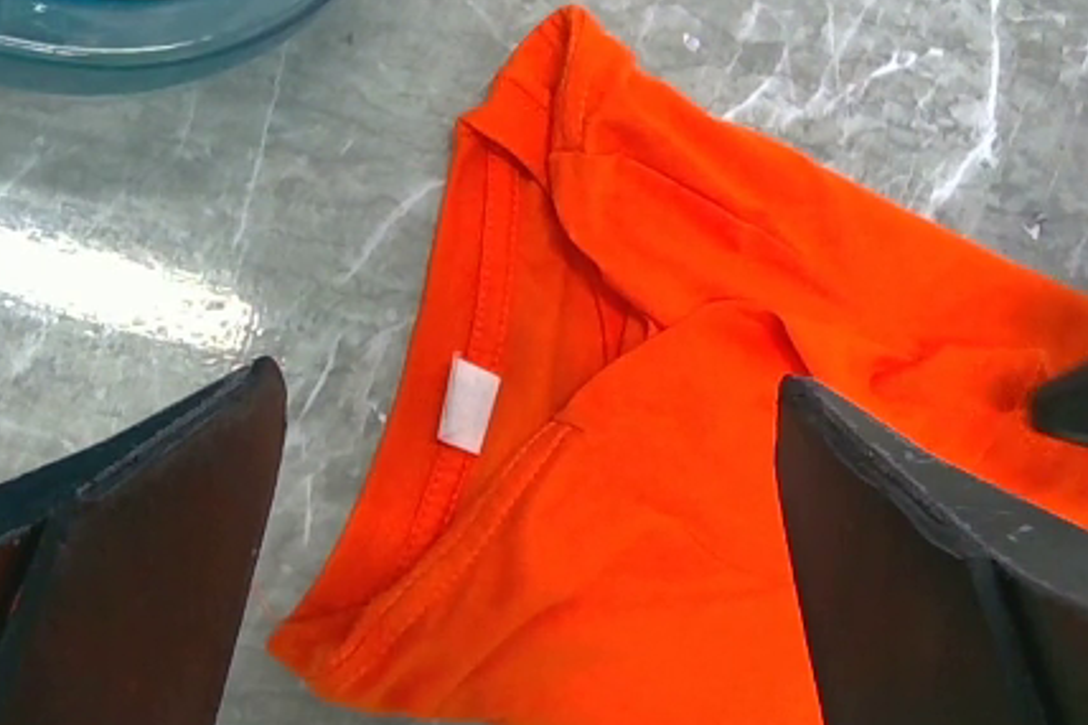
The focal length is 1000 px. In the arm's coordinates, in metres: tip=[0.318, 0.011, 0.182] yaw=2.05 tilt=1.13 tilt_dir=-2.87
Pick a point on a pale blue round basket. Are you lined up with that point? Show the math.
Pale blue round basket: at (64, 41)
Going straight down, the gripper lands at: (329, 435)
Offset right in the picture ≈ -0.077 m
Offset up in the picture ≈ 0.078 m
Picture right, in the arm's axes = (cos(yaw), sin(yaw)) = (cos(2.05), sin(2.05)) = (-0.461, 0.887)
Picture up, in the arm's axes = (-sin(yaw), cos(yaw)) = (-0.887, -0.461)
Move = offset right · picture right + offset up · picture up = -0.077 · (-0.461, 0.887) + 0.078 · (-0.887, -0.461) = (-0.034, -0.104) m
Target = tip + move = (0.318, 0.011) + (-0.034, -0.104) = (0.284, -0.093) m
Length of the move = √((-0.034)² + (-0.104)²) = 0.109 m
Lined up (within 0.02 m)? 0.109 ≥ 0.02, so no
